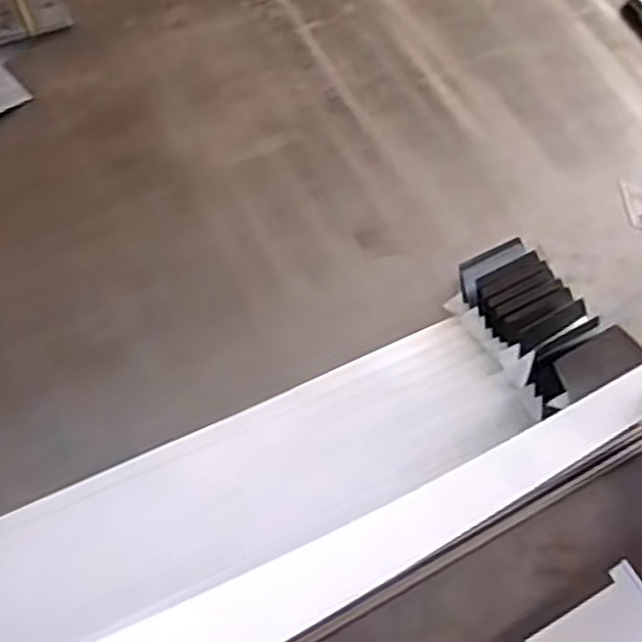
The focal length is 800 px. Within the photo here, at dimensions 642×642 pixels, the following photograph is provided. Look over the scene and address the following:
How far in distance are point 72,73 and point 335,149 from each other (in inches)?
9.24

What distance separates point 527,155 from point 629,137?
3.54 inches

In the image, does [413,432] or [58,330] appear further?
[58,330]

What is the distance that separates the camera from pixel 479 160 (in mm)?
669

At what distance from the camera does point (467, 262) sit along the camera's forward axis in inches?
24.01

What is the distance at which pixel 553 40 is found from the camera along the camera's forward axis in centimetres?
72.5

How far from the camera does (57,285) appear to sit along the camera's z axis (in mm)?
624

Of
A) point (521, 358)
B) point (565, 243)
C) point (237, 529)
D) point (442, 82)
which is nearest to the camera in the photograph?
point (237, 529)

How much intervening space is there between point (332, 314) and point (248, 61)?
0.251 meters

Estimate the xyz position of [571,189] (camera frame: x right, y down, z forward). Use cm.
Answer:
(20.5, -10.8, 65.6)

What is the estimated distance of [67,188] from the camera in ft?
2.170

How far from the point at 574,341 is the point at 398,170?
0.206 m

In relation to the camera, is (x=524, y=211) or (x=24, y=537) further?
(x=524, y=211)

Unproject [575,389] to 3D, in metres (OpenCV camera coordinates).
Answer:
(0.172, 0.047, 0.538)

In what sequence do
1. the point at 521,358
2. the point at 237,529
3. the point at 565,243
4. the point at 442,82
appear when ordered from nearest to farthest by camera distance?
the point at 237,529
the point at 521,358
the point at 565,243
the point at 442,82

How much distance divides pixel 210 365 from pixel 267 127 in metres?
0.215

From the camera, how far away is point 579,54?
0.722m

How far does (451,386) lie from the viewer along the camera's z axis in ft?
1.834

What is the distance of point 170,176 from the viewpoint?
0.654 m

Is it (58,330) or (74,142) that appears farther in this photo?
(74,142)

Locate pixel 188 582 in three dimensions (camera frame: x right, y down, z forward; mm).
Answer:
(-83, 164, 499)

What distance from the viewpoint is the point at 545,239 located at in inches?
24.81

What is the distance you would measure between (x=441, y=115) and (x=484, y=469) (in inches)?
12.41
